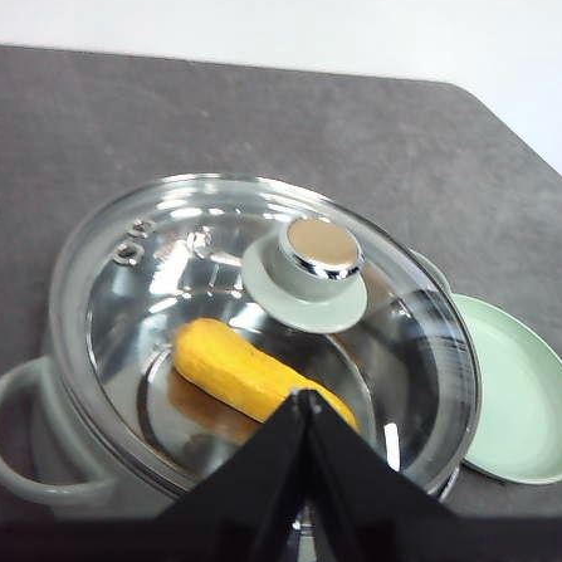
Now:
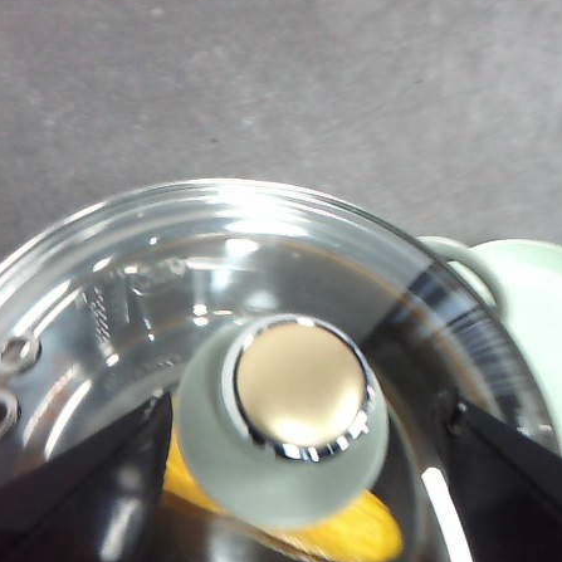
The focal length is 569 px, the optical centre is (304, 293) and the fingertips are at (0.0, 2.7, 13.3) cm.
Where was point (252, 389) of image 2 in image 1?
[297, 241]
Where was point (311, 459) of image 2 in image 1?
[324, 278]
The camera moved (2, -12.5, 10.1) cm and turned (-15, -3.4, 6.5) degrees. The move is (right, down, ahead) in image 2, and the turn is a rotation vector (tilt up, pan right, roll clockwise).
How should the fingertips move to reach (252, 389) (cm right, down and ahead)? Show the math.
Match in image 1: (297, 241)
Lens distortion: small
With the camera's turn undone = (297, 241) rotated by (15, 3.4, -6.5) degrees = (316, 83)
Shift in y = 83 − 389 = -306 px
Pixels from centre = 83 − 293 = -210 px
Depth = (focal length × move down − pixels from centre × move ahead) ÷ shift = (569 × (-12.5) − (-210) × 10.1) ÷ (-306) = (-7112.5 − (-2121)) ÷ (-306) = -4991.5 ÷ (-306) = 16.3 cm
Right of the camera = (x − centre x) × depth ÷ focal length = (252 − 304) × 16.3 ÷ 569 = -1.5 cm
Down from the camera = (y − centre y) × depth ÷ focal length = (389 − 293) × 16.3 ÷ 569 = 2.8 cm
From the fingertips = (right, down, depth) − fingertips = (-1.5, 2.8, 16.3) − (0.0, 2.7, 13.3) = (-1.5, 0.1, 3.0) cm
If I closed now, would that point be between the fingertips? no
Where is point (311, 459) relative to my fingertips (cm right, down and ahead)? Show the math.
Match in image 1: (324, 278)
Lens distortion: small
With the camera's turn undone = (324, 278) rotated by (15, 3.4, -6.5) degrees = (349, 120)
Shift in y = 120 − 459 = -339 px
Pixels from centre = 120 − 293 = -173 px
Depth = (focal length × move down − pixels from centre × move ahead) ÷ shift = (569 × (-12.5) − (-173) × 10.1) ÷ (-339) = (-7112.5 − (-1747.3)) ÷ (-339) = -5365.2 ÷ (-339) = 15.8 cm
Right of the camera = (x − centre x) × depth ÷ focal length = (311 − 304) × 15.8 ÷ 569 = 0.2 cm
Down from the camera = (y − centre y) × depth ÷ focal length = (459 − 293) × 15.8 ÷ 569 = 4.6 cm
From the fingertips = (right, down, depth) − fingertips = (0.2, 4.6, 15.8) − (0.0, 2.7, 13.3) = (0.2, 1.9, 2.5) cm
If I closed now, would that point be between the fingertips? no
